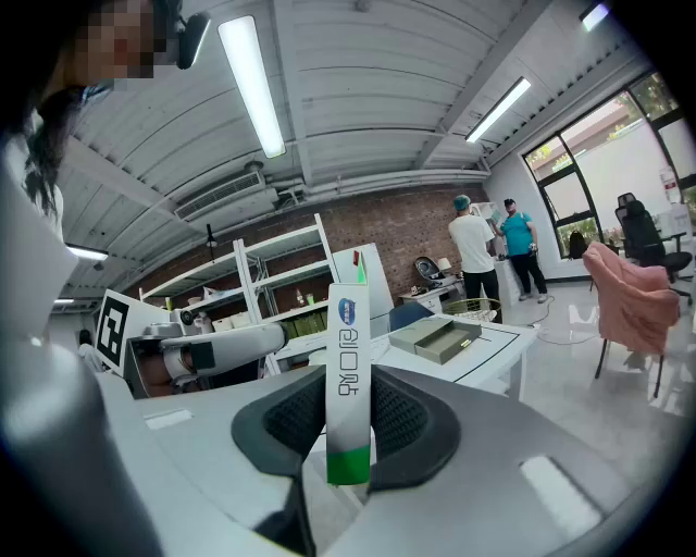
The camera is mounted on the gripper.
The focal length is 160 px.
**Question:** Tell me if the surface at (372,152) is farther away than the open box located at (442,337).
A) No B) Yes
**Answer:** B

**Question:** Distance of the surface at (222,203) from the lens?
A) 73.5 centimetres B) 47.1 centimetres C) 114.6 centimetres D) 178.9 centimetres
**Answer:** D

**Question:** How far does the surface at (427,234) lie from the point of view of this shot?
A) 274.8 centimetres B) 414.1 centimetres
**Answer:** A

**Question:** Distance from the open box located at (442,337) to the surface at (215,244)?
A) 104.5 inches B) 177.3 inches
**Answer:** A

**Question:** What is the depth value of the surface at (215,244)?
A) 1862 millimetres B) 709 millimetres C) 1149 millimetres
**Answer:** A

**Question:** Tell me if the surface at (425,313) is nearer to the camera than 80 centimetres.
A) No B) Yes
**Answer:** A

